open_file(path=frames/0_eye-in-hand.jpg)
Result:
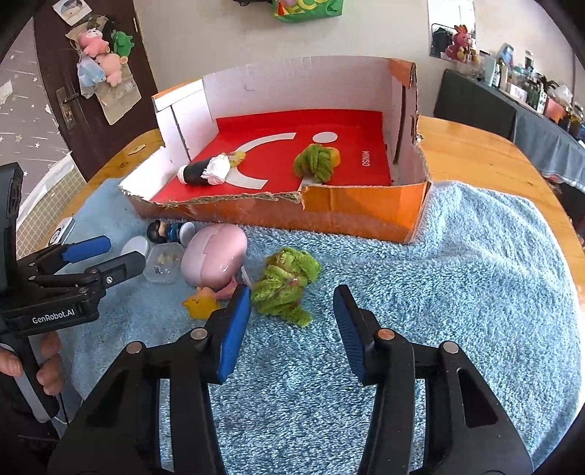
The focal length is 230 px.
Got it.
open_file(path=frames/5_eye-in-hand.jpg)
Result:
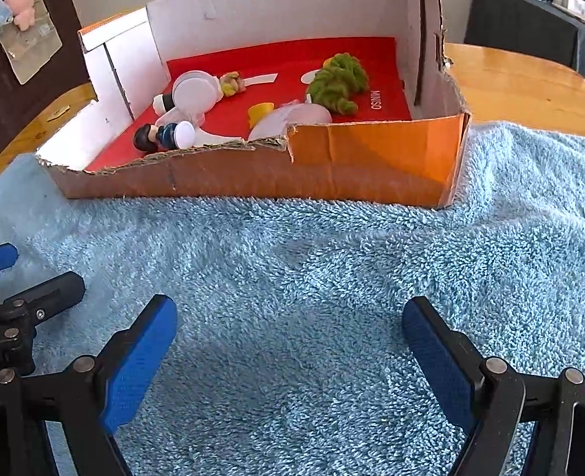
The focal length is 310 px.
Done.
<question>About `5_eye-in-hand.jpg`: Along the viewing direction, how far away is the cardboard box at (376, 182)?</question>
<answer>About 13.8 centimeters</answer>
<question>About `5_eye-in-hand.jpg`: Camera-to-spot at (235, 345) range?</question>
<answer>About 12.2 centimeters</answer>
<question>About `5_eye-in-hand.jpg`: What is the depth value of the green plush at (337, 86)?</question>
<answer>About 20.1 centimeters</answer>
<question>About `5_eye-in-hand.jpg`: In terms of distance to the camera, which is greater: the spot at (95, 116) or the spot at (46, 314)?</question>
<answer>The spot at (95, 116)</answer>
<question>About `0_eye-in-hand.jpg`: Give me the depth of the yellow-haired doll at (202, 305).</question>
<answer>About 12.6 centimeters</answer>
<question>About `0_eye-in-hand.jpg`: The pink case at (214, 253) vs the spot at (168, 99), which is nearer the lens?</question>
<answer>The pink case at (214, 253)</answer>
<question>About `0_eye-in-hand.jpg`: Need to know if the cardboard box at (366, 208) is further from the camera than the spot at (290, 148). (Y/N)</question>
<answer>N</answer>
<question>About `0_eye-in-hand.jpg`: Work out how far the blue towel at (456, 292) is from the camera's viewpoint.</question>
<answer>About 11.7 centimeters</answer>
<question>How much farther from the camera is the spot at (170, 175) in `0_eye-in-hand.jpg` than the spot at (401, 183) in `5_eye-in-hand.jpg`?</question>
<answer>12.7 centimeters</answer>
